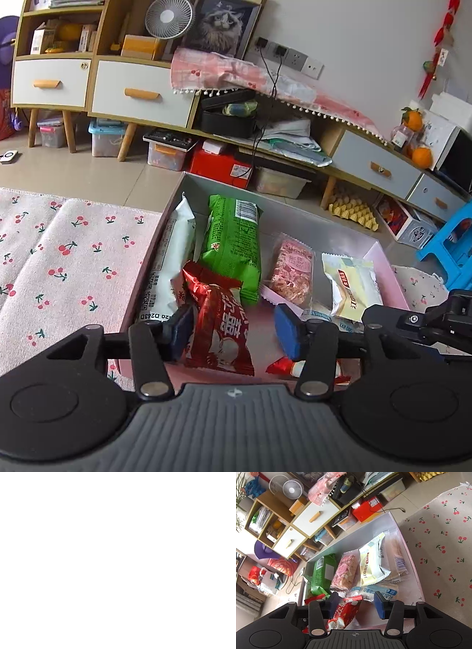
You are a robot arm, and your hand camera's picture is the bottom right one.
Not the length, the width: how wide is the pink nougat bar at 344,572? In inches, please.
About 1.5 in, judging by the image.
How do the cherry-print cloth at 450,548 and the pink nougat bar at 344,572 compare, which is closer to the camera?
The cherry-print cloth is the nearer one.
